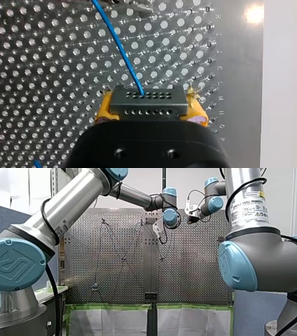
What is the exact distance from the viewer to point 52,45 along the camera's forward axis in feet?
0.939

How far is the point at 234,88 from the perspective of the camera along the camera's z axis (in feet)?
0.880

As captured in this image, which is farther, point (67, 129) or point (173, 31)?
point (67, 129)

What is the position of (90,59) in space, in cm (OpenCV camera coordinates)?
(-7.8, -3.7, 28.4)

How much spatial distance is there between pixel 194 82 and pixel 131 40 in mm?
98

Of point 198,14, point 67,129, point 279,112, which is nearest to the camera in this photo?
point 198,14

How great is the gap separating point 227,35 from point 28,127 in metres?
0.320

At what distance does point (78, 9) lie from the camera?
267mm

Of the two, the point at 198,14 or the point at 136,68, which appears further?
the point at 136,68

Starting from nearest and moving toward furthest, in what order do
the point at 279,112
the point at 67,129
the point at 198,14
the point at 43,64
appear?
1. the point at 198,14
2. the point at 279,112
3. the point at 43,64
4. the point at 67,129

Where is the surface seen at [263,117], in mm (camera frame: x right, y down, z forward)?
(152, 40, 275)

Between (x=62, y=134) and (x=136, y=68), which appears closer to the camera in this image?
(x=136, y=68)

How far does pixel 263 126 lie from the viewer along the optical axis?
0.916 ft

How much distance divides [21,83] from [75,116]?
9.3cm

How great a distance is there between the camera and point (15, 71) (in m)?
0.308

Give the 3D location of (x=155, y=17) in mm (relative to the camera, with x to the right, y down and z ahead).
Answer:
(10, -84, 256)

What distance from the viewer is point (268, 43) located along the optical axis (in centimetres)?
24.8

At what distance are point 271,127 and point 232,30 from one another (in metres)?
0.140

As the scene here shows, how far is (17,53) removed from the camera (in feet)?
0.977

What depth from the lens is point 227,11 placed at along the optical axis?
243 millimetres

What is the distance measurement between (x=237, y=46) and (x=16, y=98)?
12.62 inches

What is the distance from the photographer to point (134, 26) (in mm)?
263

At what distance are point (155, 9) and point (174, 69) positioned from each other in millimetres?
77
